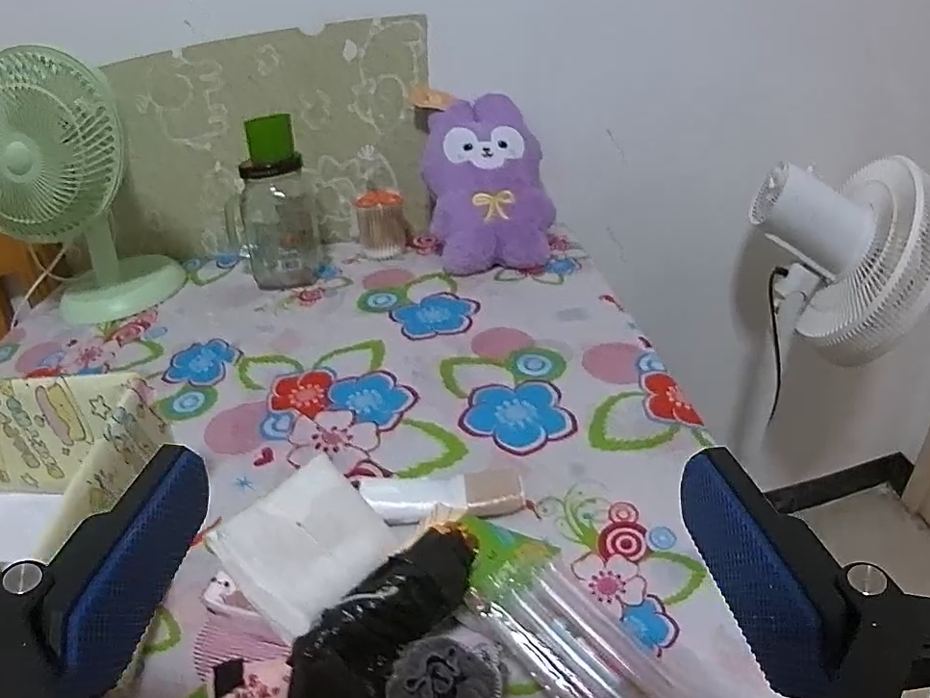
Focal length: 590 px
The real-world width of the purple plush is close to 11.7 centimeters.
